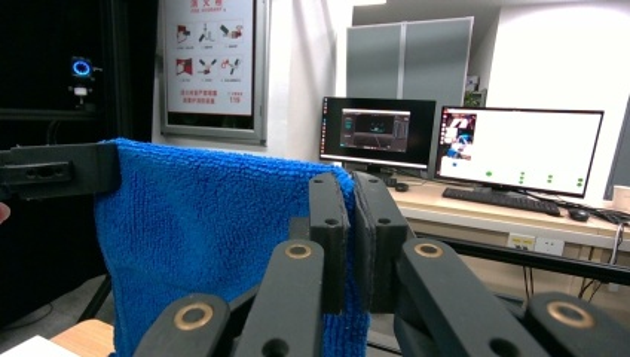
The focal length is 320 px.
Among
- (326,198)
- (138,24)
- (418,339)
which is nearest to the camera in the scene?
(418,339)

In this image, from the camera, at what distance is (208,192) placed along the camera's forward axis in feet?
0.506

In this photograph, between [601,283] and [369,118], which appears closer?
[601,283]

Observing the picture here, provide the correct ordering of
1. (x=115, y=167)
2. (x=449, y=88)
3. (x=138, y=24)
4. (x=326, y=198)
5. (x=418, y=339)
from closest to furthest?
(x=418, y=339)
(x=326, y=198)
(x=115, y=167)
(x=138, y=24)
(x=449, y=88)

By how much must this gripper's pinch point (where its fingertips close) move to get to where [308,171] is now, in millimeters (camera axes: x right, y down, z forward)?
(-11, -9, 10)

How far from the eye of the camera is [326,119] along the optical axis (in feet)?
6.108

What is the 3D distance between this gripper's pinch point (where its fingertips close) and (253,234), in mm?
55

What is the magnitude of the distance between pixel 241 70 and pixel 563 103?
3215mm

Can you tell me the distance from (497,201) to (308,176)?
1461mm

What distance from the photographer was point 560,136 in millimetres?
1345

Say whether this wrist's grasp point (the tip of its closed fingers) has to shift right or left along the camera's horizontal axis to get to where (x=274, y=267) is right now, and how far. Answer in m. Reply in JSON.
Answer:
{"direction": "left", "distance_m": 0.017}

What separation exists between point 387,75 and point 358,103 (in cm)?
29.6

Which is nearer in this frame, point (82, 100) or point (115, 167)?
point (115, 167)

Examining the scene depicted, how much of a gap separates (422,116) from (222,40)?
3.430 feet

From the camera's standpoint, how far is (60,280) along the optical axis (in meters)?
1.699

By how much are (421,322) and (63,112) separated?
65.15 inches

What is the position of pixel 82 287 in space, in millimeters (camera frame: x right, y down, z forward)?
(-1370, 648, 1892)

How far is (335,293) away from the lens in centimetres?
7.8

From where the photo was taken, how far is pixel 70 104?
54.35 inches

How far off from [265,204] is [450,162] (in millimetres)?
1617

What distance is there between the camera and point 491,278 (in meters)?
1.277

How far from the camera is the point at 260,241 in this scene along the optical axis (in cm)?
14.8

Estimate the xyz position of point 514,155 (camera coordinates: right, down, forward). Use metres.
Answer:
(0.901, -0.102, 1.443)

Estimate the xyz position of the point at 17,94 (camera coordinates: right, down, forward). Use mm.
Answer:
(-1119, -315, 1208)

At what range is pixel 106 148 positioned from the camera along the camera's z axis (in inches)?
6.36

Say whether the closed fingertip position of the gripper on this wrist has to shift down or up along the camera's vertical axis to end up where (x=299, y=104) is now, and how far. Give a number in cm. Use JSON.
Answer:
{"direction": "up", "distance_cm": 36.1}

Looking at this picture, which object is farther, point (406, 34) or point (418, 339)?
point (406, 34)
